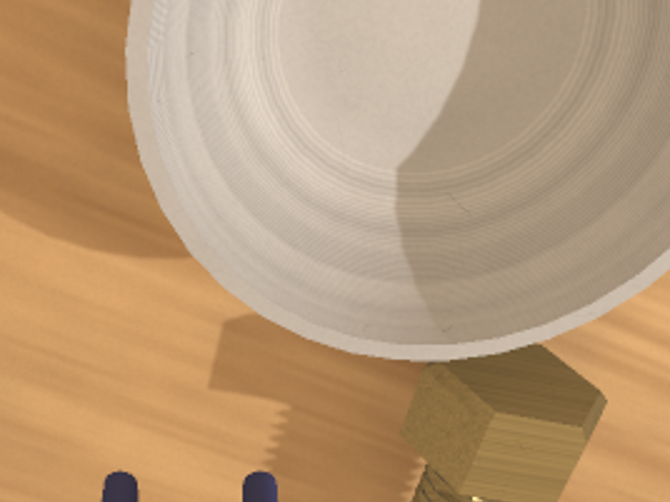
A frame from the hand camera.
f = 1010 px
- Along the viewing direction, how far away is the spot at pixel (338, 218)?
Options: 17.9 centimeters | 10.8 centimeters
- 17.9 centimeters
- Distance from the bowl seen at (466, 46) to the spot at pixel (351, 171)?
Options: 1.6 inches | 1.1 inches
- 1.1 inches
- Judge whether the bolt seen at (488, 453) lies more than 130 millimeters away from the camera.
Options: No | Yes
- Yes
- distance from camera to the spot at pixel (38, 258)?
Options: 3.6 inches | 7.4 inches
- 7.4 inches
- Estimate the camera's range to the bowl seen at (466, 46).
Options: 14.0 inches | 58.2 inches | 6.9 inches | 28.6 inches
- 6.9 inches
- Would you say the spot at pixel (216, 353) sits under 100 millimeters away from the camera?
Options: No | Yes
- No
